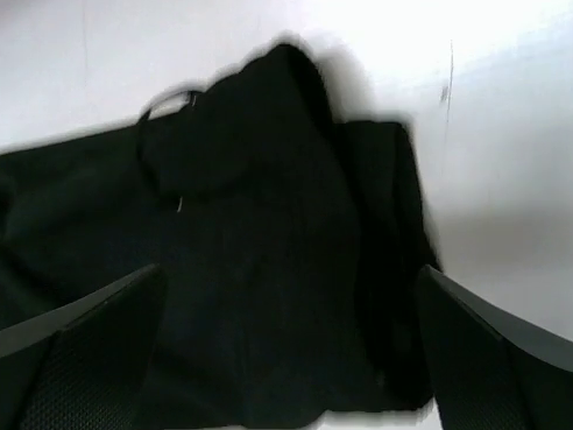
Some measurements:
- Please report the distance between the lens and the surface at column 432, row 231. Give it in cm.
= 24.2
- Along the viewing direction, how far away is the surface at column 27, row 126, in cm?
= 38.1
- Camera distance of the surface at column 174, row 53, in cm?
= 29.2
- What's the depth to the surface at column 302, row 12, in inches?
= 9.7
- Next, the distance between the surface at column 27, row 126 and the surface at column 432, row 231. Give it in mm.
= 331
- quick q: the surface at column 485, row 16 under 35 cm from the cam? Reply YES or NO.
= YES
